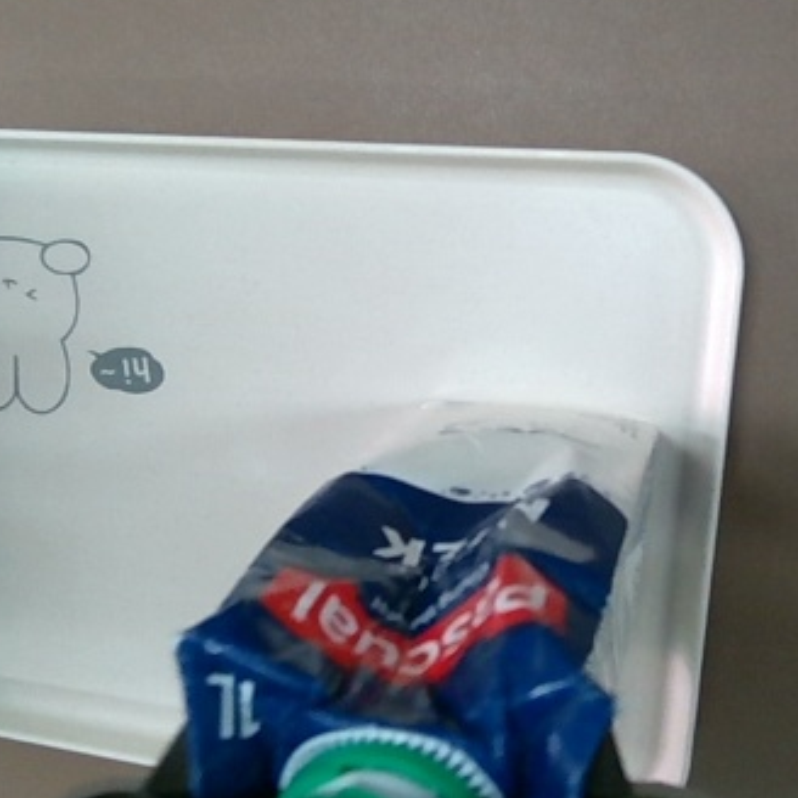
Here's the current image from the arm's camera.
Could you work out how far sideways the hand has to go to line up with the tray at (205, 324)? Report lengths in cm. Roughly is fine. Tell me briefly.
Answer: 8 centimeters to the left or so.
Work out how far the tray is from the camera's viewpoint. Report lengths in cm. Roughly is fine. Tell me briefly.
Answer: 32 centimeters, roughly.
